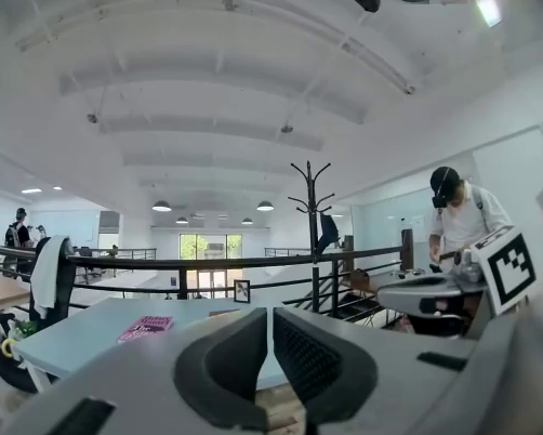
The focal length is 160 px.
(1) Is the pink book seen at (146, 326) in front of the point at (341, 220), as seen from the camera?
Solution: Yes
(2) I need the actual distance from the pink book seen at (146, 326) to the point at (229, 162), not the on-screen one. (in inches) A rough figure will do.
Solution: 186 in
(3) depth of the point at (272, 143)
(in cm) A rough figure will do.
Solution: 400 cm
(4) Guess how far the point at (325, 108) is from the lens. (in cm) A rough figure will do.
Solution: 265 cm
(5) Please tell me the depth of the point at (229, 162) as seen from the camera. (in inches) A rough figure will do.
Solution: 184 in
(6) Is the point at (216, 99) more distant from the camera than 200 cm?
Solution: Yes
